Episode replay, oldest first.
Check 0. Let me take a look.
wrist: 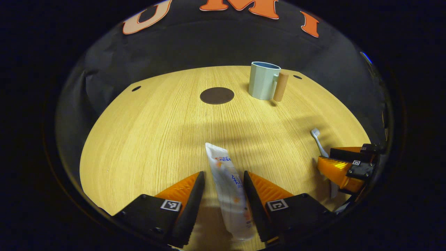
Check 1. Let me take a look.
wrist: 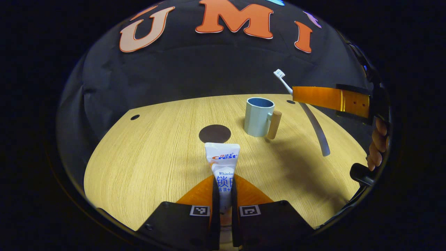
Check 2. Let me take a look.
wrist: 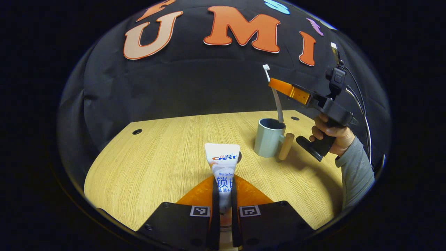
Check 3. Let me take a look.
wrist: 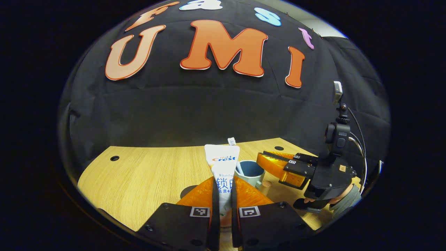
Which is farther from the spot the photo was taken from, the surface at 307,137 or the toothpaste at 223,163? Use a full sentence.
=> Depth comparison of the surface at 307,137 and the toothpaste at 223,163: the farther is the surface at 307,137.
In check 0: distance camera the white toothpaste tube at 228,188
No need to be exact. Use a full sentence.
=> In camera coordinates, the white toothpaste tube at 228,188 has a depth of 12 centimeters.
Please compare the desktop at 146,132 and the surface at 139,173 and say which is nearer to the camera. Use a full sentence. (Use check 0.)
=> Measured from the camera, the closer of the desktop at 146,132 and the surface at 139,173 is the surface at 139,173.
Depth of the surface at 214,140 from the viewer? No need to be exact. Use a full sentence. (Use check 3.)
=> The picture puts the surface at 214,140 at a depth of 56 centimeters.
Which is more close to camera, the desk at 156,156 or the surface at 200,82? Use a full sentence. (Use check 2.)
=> Of the desk at 156,156 and the surface at 200,82, the shallower in depth is the desk at 156,156.
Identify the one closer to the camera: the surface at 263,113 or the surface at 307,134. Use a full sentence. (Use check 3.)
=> From the camera's viewpoint, the closer of the surface at 263,113 and the surface at 307,134 is the surface at 263,113.
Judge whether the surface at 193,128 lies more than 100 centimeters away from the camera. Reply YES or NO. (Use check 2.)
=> NO
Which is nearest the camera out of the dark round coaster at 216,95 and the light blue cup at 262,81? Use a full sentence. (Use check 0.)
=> In the comparison between the dark round coaster at 216,95 and the light blue cup at 262,81, the closer to the camera is the light blue cup.
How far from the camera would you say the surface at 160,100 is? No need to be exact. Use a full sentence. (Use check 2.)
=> Seen from the camera, the surface at 160,100 lies at a depth of 54 centimeters.
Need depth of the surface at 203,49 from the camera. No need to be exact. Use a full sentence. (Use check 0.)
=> The surface at 203,49 lies at roughly 39 centimeters from the camera.
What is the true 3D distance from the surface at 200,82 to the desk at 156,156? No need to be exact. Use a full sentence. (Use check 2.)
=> The distance of the surface at 200,82 from the desk at 156,156 is about 45 centimeters.
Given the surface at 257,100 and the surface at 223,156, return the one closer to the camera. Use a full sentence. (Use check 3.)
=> From the camera's viewpoint, the closer of the surface at 257,100 and the surface at 223,156 is the surface at 223,156.
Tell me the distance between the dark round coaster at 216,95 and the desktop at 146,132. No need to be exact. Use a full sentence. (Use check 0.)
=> Going straight from the dark round coaster at 216,95 to the desktop at 146,132 covers 21 centimeters.
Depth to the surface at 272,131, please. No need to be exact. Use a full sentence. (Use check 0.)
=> The surface at 272,131 has a depth from the camera of 21 centimeters.
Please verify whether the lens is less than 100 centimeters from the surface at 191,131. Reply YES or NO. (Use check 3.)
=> YES
